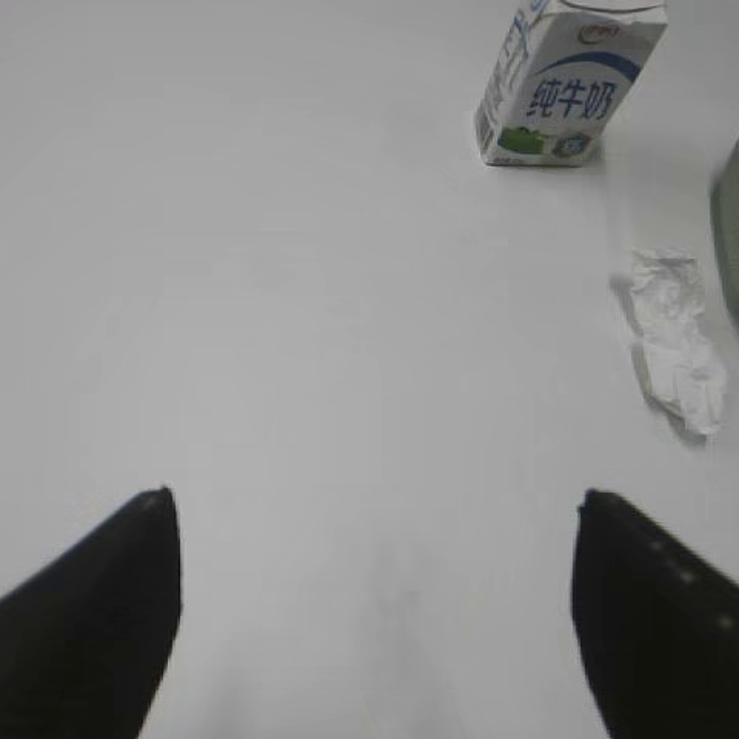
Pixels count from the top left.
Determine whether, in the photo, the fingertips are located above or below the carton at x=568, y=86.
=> below
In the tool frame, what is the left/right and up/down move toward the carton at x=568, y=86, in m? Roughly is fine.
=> 0.10 m to the right and 0.06 m up
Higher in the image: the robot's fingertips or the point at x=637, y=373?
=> the point at x=637, y=373
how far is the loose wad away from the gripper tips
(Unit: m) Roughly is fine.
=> around 0.32 m
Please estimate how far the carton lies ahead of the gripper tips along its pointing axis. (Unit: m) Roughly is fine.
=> around 0.33 m
